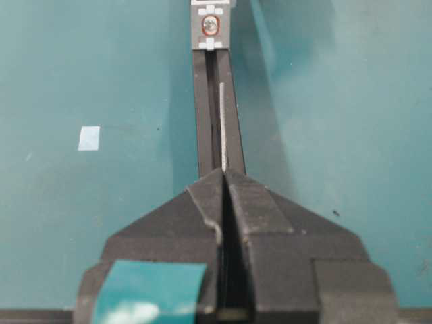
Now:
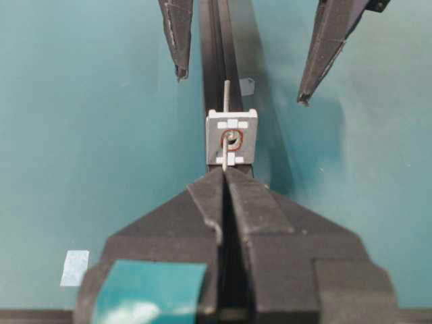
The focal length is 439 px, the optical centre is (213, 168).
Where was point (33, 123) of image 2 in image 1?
[46, 36]
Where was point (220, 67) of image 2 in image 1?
out of view
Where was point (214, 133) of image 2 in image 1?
[196, 19]
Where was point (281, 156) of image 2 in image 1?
[256, 58]
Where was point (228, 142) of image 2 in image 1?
[207, 27]
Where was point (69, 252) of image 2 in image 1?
[83, 128]
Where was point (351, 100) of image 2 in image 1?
[318, 15]
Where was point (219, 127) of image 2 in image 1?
[199, 13]
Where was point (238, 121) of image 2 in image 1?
[215, 8]
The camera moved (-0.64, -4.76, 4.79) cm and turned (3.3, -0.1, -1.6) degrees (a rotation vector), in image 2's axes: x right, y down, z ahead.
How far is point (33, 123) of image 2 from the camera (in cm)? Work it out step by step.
In image 1: (46, 36)
Lens distortion: small
Without the rotation = (46, 36) rotated by (-3.3, 0.1, 1.6) degrees = (53, 59)
Parallax in y = 59 − 123 = -64 px
Pixels from centre = 59 − 168 = -109 px
Depth = (focal length × move down − pixels from centre × move ahead) / parallax = (439 × (-4.76) − (-109) × 4.79) / (-64) = (-2089.64 − (-522.11)) / (-64) = -1567.53 / (-64) = 24.5 cm
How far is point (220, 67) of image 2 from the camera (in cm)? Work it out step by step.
In image 1: out of view, so can't triangulate
Depth by eye ≈ 23.1 cm
